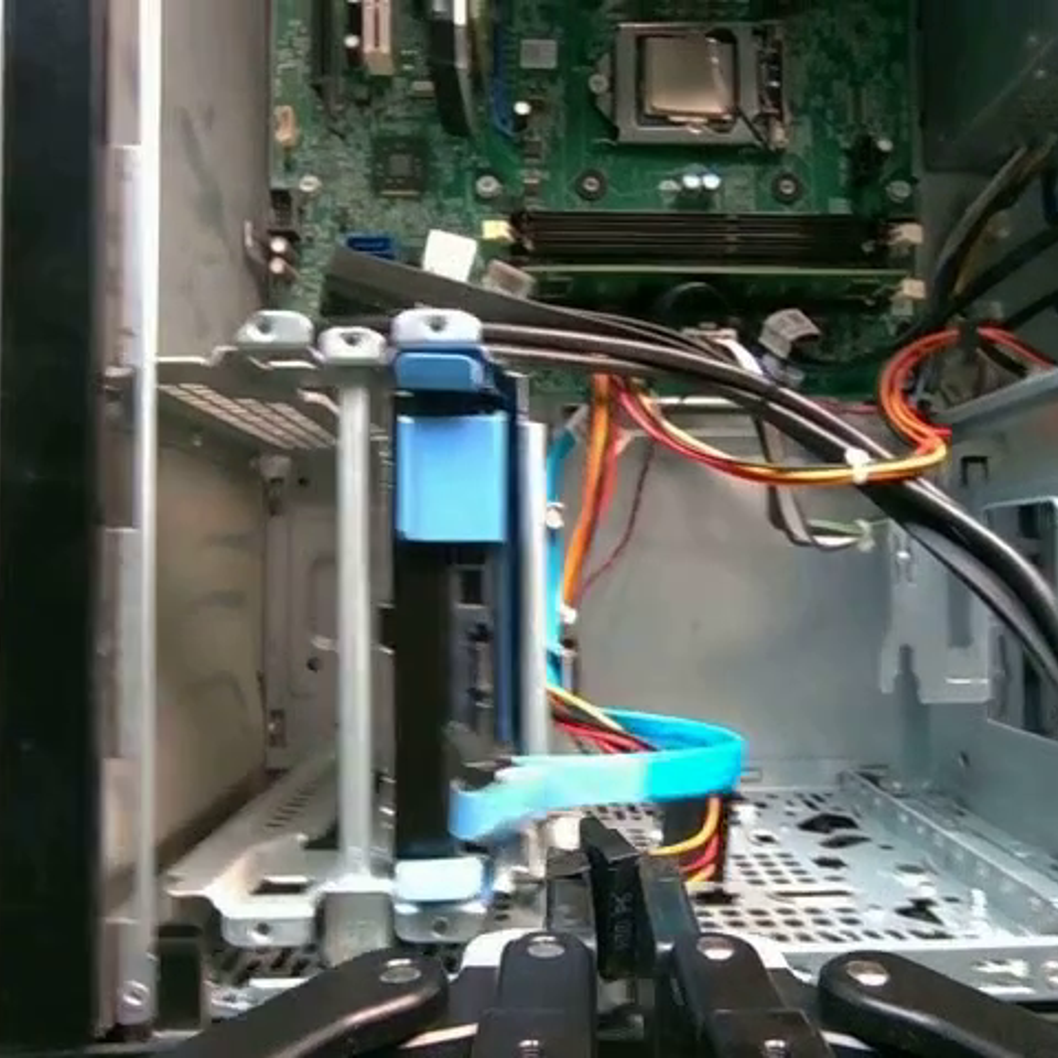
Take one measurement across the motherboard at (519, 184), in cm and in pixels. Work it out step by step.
Real span: about 24.4 cm
Edge pixels: (272, 184), (915, 184)
Span in the image = 915 - 272 = 643 px
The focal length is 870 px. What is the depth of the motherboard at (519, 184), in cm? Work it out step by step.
Distance from the camera = focal length * real span / span in the image = 870 * 24.4 / 643 = 33.0 cm
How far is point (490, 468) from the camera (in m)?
0.182
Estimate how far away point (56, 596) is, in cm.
16.0
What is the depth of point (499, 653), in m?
0.187
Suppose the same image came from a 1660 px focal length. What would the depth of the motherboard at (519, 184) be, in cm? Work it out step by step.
Distance from the camera = focal length * real span / span in the image = 1660 * 24.4 / 643 = 63.0 cm
